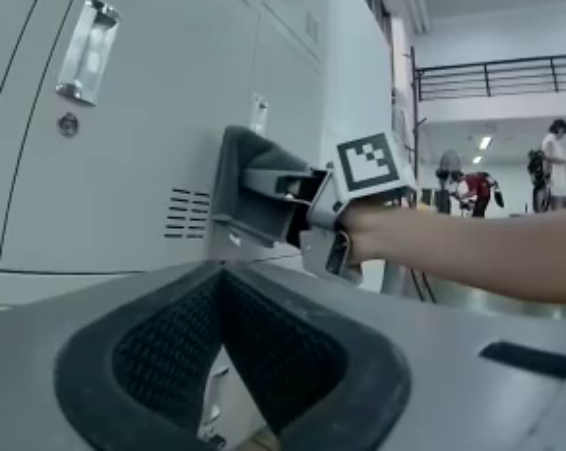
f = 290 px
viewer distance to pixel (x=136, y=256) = 31 centimetres
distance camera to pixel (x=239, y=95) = 40 centimetres
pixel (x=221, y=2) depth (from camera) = 33 centimetres
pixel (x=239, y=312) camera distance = 11 centimetres
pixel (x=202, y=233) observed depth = 39 centimetres
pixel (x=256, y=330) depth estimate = 10 centimetres
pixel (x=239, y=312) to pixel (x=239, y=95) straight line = 37 centimetres
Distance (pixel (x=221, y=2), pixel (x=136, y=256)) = 37 centimetres
